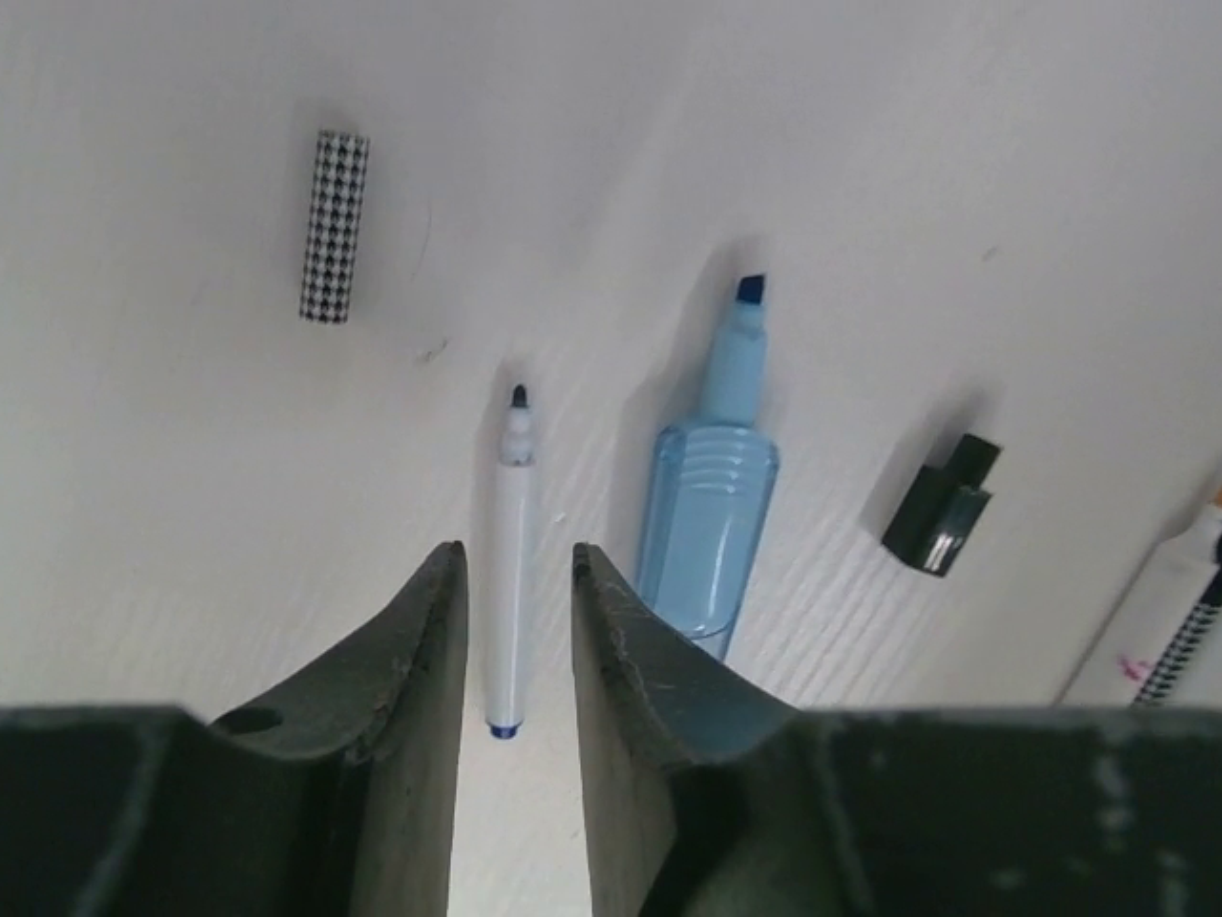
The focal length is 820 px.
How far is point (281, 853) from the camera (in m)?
0.046
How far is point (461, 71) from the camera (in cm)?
15.4
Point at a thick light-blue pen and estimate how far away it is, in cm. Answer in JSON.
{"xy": [716, 493], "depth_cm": 17.7}
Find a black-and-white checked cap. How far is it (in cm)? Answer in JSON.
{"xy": [333, 228], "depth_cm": 15.5}
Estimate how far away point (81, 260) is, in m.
0.159
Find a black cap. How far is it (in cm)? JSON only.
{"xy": [940, 505], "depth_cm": 18.8}
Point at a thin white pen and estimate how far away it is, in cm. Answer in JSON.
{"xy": [510, 554], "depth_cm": 18.8}
